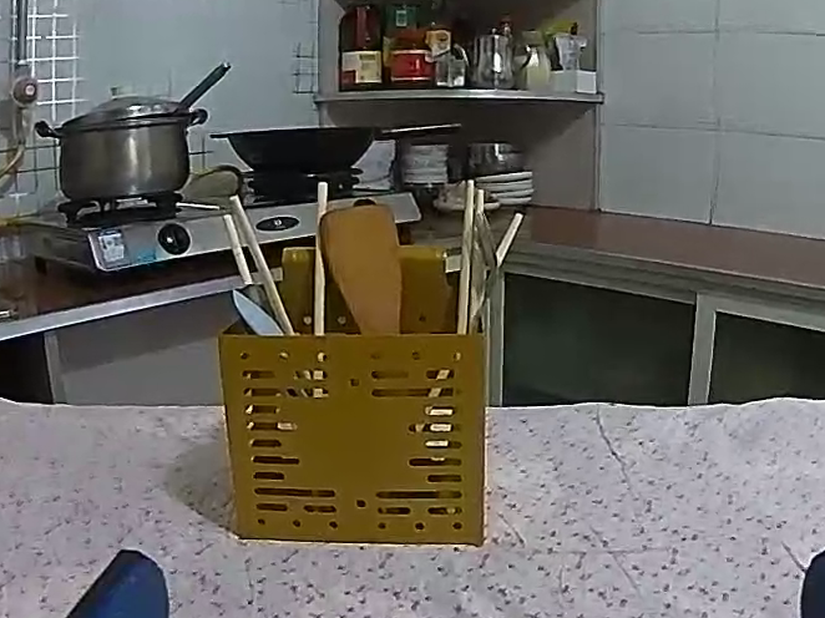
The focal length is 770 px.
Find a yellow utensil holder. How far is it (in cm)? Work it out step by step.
Pixel: (355, 439)
Opposite edges: (227, 439), (484, 439)
Size in the image = 484 - 227 = 257 px
True size: about 15.0 cm
Depth = focal length * true size / size in the image = 770 * 15.0 / 257 = 44.9 cm
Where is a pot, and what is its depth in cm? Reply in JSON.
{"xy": [127, 146], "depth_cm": 118.3}
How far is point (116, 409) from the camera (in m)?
0.64
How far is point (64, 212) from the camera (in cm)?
123.3
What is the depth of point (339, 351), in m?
0.42
